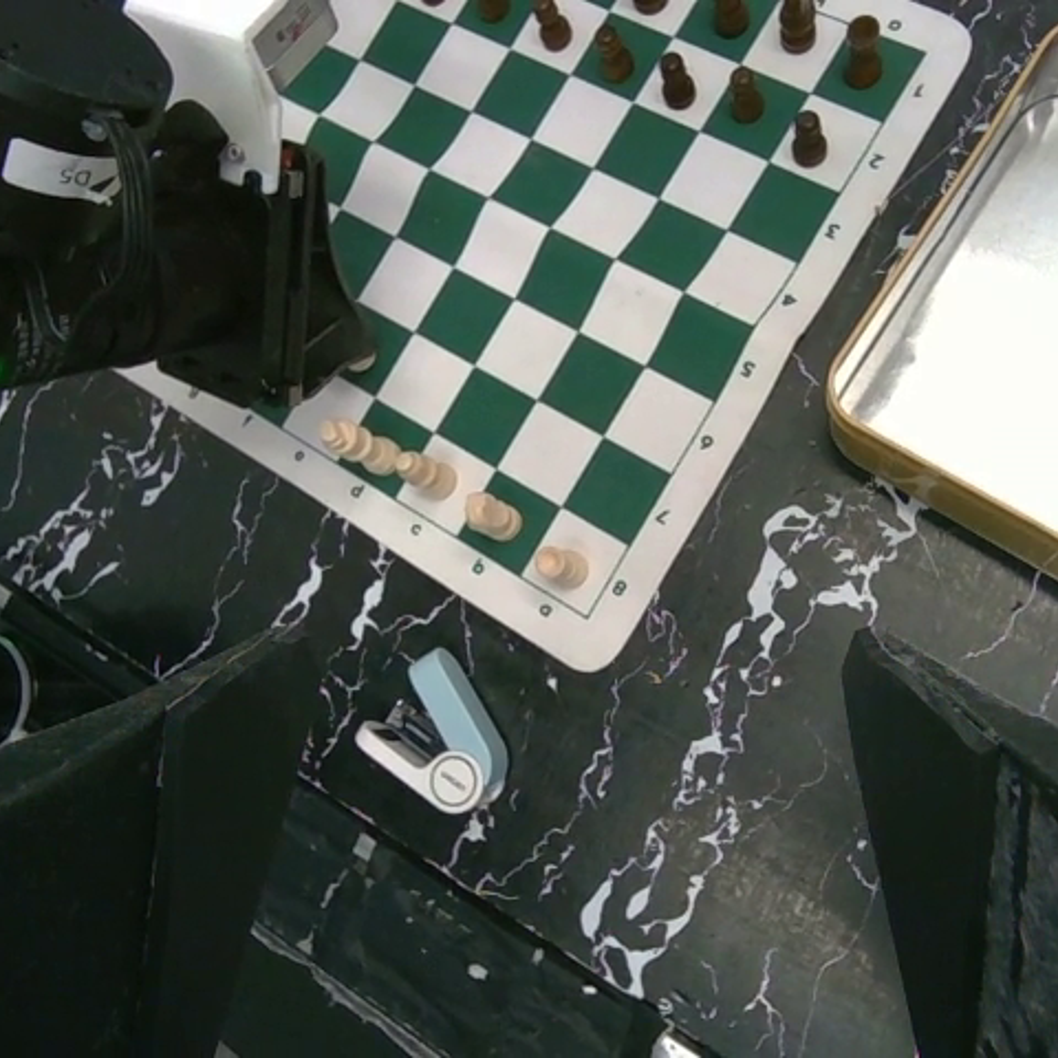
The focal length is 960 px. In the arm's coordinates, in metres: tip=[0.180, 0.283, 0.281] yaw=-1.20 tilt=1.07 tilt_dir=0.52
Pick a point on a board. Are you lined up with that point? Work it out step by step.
Board: pixel (591, 241)
Going straight down, the gripper lands at: (766, 689)
Offset right in the picture ≈ -0.072 m
Offset up in the picture ≈ 0.208 m
Picture right, in the arm's axes = (cos(yaw), sin(yaw)) = (cos(-1.20), sin(-1.20)) = (0.362, -0.932)
Picture up, in the arm's axes = (-sin(yaw), cos(yaw)) = (0.932, 0.362)
Move = offset right * picture right + offset up * picture up = -0.072 * (0.362, -0.932) + 0.208 * (0.932, 0.362) = (0.168, 0.142) m
New position = tip + move = (0.180, 0.283) + (0.168, 0.142) = (0.348, 0.425) m
Distance to move = sqrt(0.168^2 + 0.142^2) = 0.220 m
Lined up (within 0.02 m)? 0.220 >= 0.02, so no
